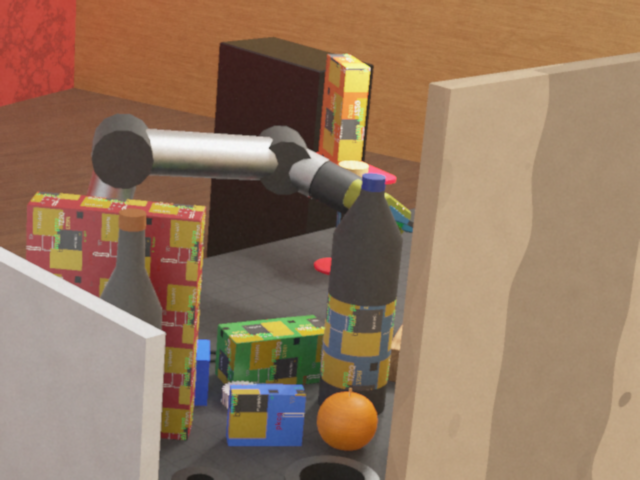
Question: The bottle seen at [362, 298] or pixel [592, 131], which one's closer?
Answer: pixel [592, 131]

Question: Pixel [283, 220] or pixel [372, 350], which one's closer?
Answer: pixel [372, 350]

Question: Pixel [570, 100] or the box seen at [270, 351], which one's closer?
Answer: pixel [570, 100]

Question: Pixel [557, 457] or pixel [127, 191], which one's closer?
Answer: pixel [557, 457]

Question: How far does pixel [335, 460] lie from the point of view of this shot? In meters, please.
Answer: 1.61 meters

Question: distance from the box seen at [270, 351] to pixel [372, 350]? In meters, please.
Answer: 0.15 meters

